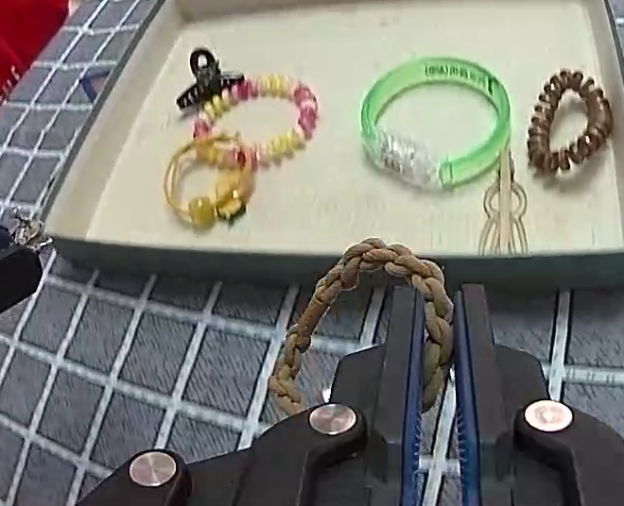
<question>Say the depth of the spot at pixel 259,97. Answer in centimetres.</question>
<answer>32.8 cm</answer>
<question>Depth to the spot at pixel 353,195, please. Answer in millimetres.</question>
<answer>276 mm</answer>
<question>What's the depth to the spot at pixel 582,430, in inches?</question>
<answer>2.8 in</answer>
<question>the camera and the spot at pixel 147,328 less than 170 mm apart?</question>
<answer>No</answer>
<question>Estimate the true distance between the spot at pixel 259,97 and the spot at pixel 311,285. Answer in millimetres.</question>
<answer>127 mm</answer>
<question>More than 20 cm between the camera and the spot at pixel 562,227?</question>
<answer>Yes</answer>
